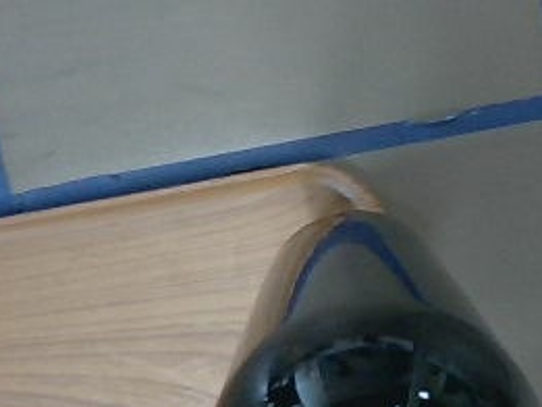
Along the camera's viewing axis, the point at [405, 202] is 404 millimeters out.
Along the camera's viewing axis, the point at [339, 140] is 405 millimeters out.
Along the camera's viewing axis, the point at [181, 277] is 418 millimeters out.
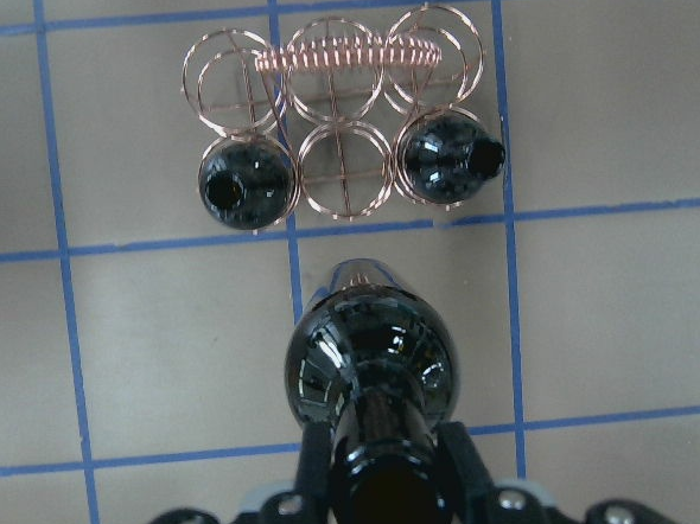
Along the camera's viewing axis, the point at [309, 84] is 577 millimeters out.
Along the camera's viewing axis, the point at [685, 190] is 605 millimeters out.
Along the camera's viewing axis, the point at [473, 280] is 606 millimeters out.
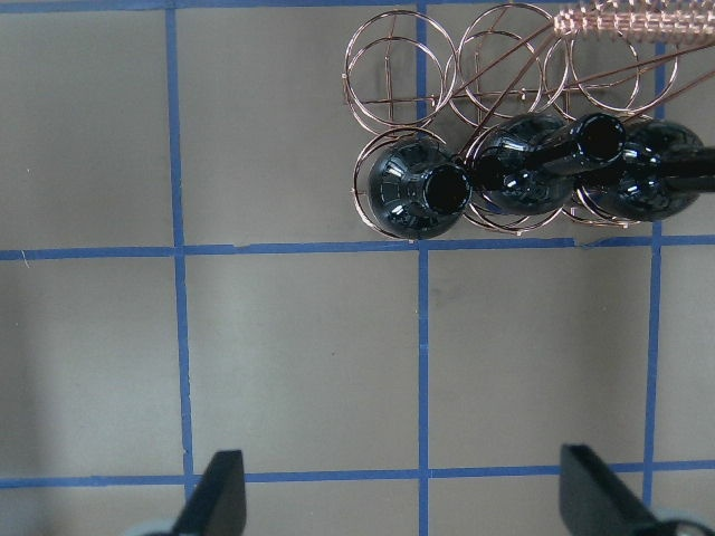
Along the camera's viewing axis, the point at [47, 444] is 530 millimeters out.
Along the camera's viewing axis, the point at [466, 418] is 536 millimeters out.
Along the camera's viewing axis, the point at [485, 380] is 532 millimeters out.
